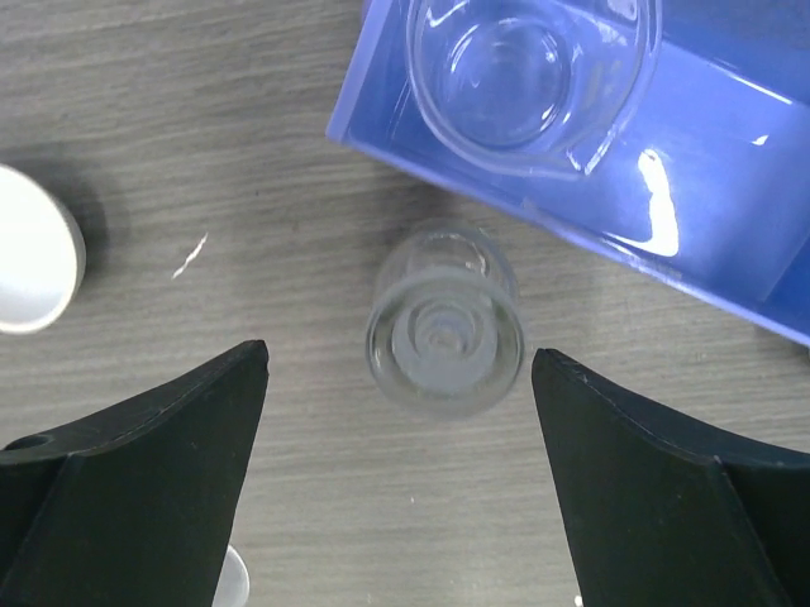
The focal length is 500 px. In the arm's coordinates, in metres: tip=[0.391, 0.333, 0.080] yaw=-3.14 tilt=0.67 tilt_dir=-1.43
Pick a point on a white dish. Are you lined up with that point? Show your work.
White dish: at (43, 253)
Spot straight below the gripper: (397, 362)
Gap right in the image ≈ -0.149 m
Gap up in the image ≈ 0.026 m
Image right, in the arm's axes = (cos(yaw), sin(yaw)) = (cos(-3.14), sin(-3.14)) = (-1.000, -0.002)
Image up, in the arm's axes = (-sin(yaw), cos(yaw)) = (0.002, -1.000)
Move = gap right × image right + gap up × image up = -0.149 × (-1.000, -0.002) + 0.026 × (0.002, -1.000) = (0.149, -0.026) m
Goal = tip + move = (0.391, 0.333) + (0.149, -0.026) = (0.540, 0.307) m
Distance to move = √(0.149² + (-0.026)²) = 0.151 m
Lined up (within 0.02 m)? 0.151 ≥ 0.02, so no
